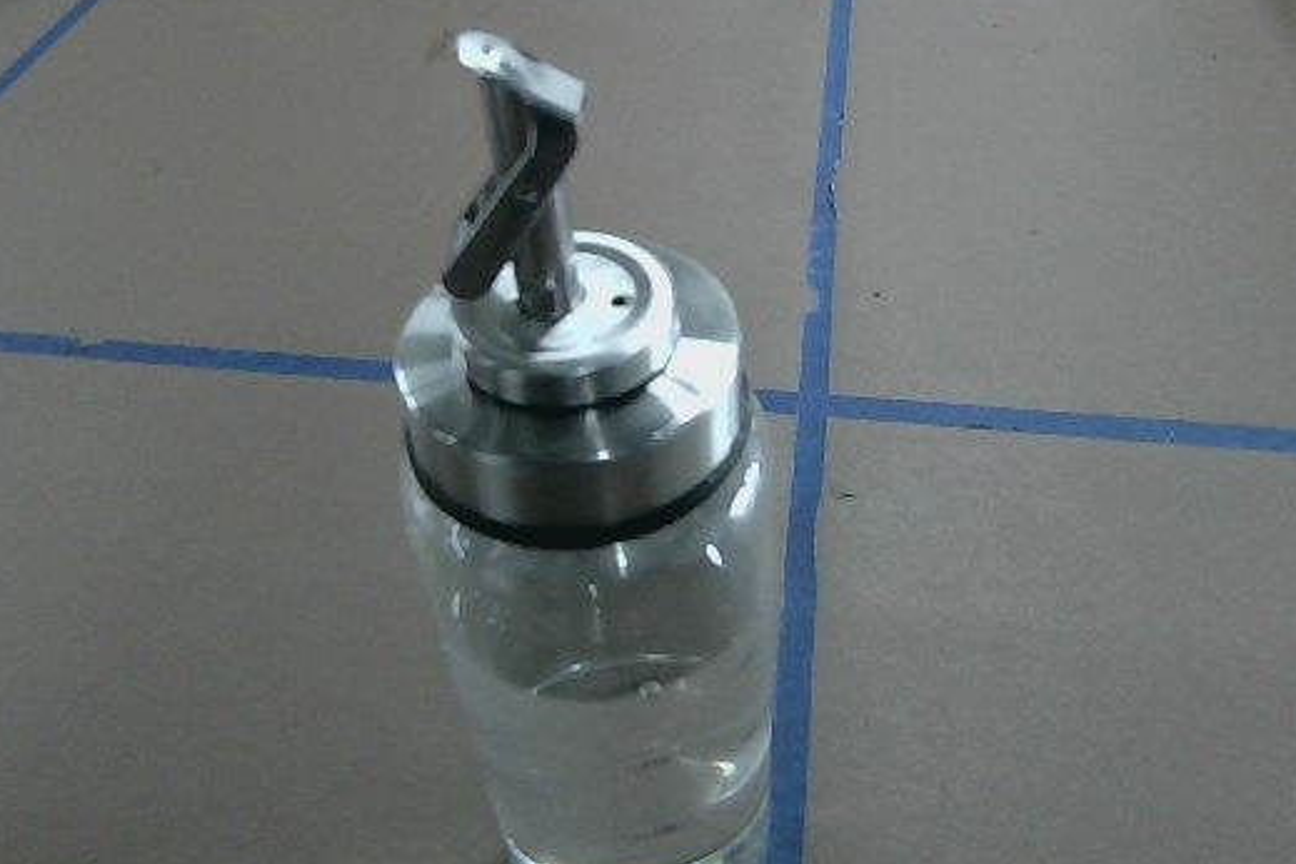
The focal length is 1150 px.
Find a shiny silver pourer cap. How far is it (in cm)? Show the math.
Position in the image: (570, 383)
Endpoints: (444, 277), (740, 335)
Apparent size = sqrt((740 - 444)^2 + (335 - 277)^2) = 302 px
Physical size: about 4.4 cm
Depth = focal length * physical size / apparent size = 1150 * 4.4 / 302 = 16.8 cm
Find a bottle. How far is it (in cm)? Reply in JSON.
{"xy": [593, 500], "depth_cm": 15.6}
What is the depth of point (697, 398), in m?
0.161
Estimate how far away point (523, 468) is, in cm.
15.3
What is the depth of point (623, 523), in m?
0.159
